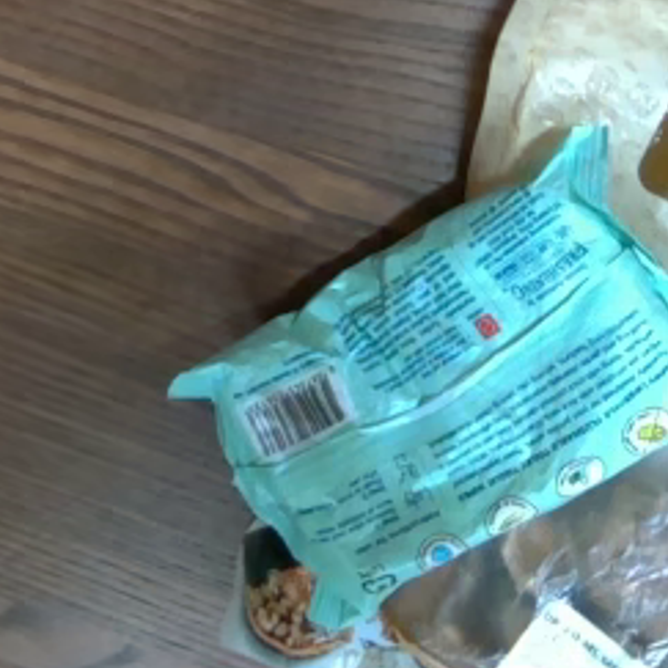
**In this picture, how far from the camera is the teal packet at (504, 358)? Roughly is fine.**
Depth: 21 cm.

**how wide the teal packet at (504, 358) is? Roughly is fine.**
About 7 cm, judging by the image.

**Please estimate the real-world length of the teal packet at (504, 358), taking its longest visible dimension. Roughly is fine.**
I'd say 11 cm.

